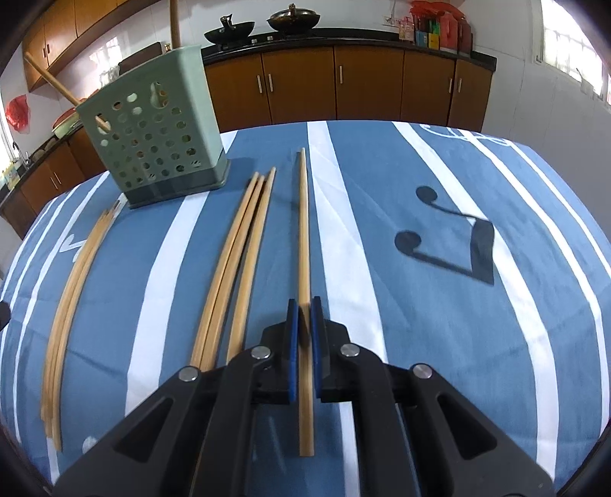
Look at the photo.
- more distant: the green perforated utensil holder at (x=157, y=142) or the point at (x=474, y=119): the point at (x=474, y=119)
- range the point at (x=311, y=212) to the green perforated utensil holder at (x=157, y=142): 15.9 centimetres
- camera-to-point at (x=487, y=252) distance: 14.6 centimetres
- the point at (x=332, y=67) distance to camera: 98.5 centimetres
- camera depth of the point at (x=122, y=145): 16.1 centimetres
